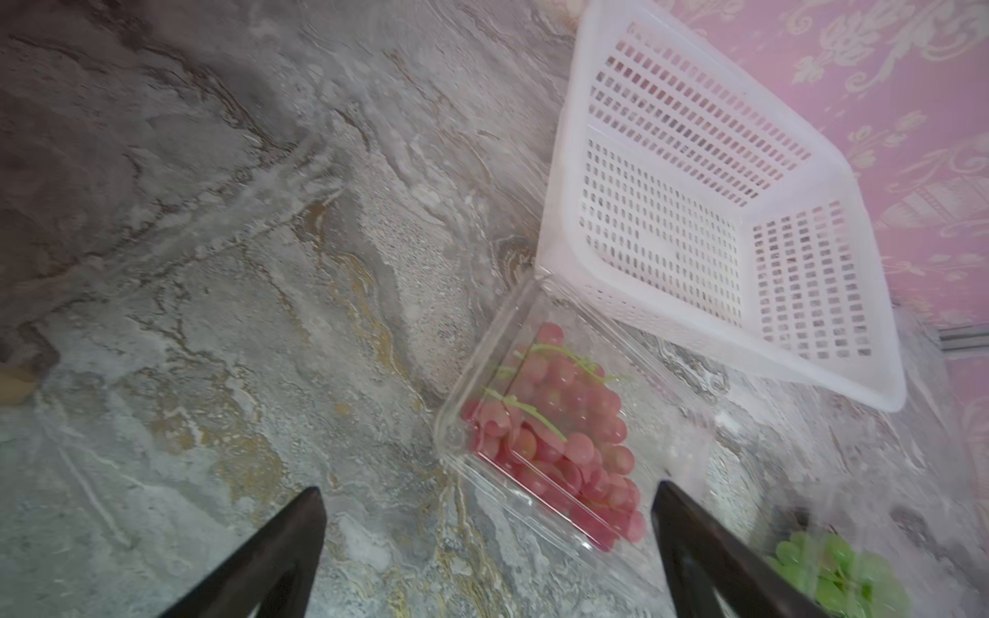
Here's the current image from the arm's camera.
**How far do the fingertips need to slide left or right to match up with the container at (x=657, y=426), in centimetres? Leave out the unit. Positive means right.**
+15.0

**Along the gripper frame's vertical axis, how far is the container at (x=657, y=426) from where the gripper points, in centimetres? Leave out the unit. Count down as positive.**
+14.5

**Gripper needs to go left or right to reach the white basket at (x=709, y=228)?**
right

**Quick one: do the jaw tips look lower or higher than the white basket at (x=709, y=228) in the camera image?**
lower

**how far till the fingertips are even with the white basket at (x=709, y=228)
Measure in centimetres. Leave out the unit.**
33.7

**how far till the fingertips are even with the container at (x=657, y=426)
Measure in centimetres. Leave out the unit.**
16.9

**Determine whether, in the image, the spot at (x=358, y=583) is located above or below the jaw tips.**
below

